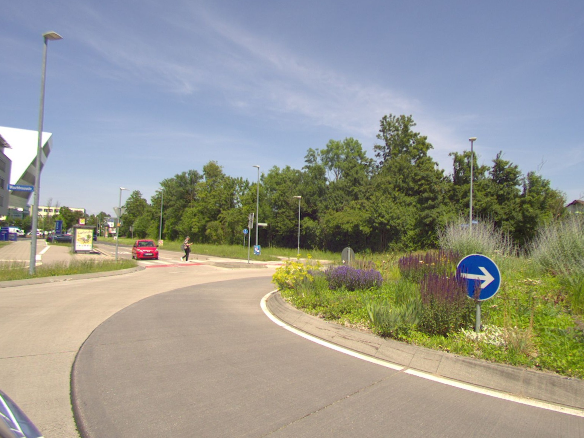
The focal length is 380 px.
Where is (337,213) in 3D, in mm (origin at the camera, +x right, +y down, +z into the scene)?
(5297, -626, 43199)

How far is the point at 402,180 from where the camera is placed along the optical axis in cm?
3928

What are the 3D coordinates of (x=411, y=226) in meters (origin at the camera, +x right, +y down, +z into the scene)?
(11.58, 0.72, 35.94)

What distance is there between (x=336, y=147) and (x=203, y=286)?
46.2 m

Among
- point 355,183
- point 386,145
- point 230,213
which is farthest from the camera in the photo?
point 230,213

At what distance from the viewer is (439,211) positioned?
115 ft

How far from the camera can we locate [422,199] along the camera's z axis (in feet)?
125

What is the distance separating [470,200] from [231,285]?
28.0 metres

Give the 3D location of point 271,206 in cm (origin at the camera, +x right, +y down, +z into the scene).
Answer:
(-306, -188, 5801)

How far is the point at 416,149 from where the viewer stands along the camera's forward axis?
48.9 m

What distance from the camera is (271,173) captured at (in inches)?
2391

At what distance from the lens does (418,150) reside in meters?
46.3

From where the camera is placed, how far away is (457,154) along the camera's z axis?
1436 inches

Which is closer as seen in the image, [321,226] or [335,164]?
[321,226]

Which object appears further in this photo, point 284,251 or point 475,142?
point 284,251

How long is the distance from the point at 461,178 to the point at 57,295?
1386 inches

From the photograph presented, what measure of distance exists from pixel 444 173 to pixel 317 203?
14.7m

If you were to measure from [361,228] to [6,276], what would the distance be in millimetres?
29515

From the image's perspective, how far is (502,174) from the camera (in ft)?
110

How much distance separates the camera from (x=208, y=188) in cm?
7462

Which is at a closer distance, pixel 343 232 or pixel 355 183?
pixel 343 232

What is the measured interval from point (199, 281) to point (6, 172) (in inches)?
3176

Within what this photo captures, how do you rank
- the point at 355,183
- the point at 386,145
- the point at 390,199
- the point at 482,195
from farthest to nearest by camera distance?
the point at 386,145
the point at 355,183
the point at 390,199
the point at 482,195
